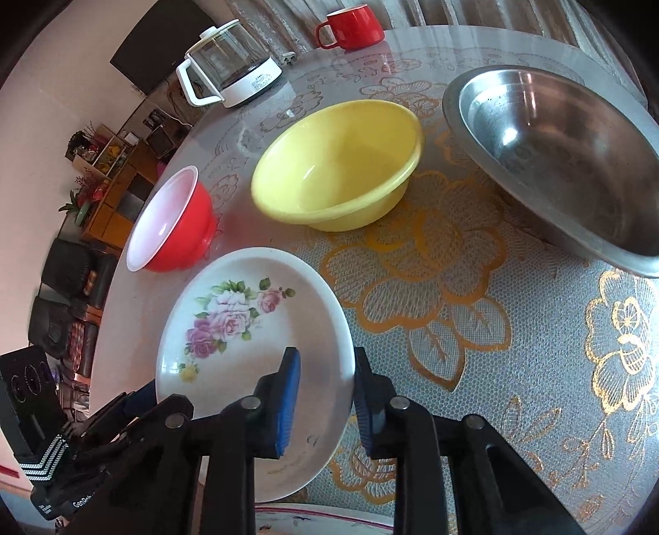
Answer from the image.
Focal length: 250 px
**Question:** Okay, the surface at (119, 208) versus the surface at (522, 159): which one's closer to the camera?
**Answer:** The surface at (522, 159) is the nearer one.

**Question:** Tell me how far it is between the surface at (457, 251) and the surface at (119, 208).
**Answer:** 126.2 inches

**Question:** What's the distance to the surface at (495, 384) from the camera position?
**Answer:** Close to 4.0 inches.

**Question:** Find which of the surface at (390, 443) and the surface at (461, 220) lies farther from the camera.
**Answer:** The surface at (461, 220), by depth.

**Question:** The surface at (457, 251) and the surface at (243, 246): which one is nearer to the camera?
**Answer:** The closer one is the surface at (457, 251).

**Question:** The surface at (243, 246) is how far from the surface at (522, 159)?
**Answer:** Roughly 9.3 inches.

